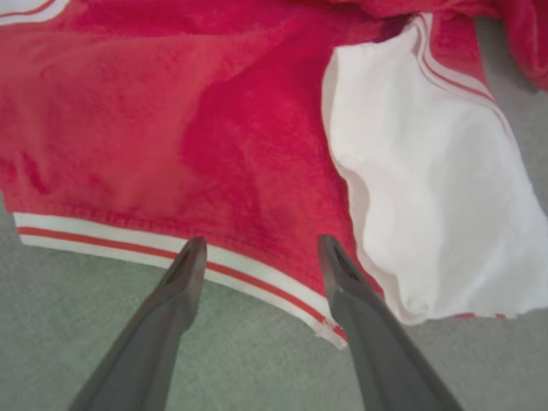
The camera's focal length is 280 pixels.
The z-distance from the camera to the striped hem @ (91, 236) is 13 cm.
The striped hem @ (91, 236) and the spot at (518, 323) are 24 cm apart.
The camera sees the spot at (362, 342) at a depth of 7 cm.
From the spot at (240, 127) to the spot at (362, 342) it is 12 cm.
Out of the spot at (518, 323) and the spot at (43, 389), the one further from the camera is the spot at (518, 323).
